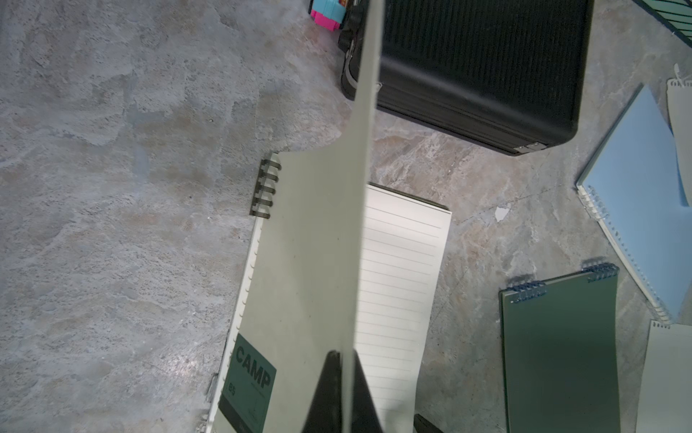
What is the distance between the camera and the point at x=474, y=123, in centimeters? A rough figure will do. 21 cm
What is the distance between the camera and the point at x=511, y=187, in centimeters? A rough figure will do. 27 cm
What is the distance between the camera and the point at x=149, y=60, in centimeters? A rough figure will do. 18 cm
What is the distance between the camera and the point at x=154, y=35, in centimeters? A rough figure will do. 18 cm
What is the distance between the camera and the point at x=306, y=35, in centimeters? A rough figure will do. 21 cm
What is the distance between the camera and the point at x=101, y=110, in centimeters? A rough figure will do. 17 cm
